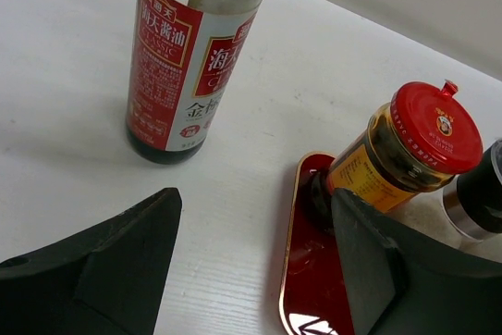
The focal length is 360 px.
length (the red-capped jar): 11.1 centimeters
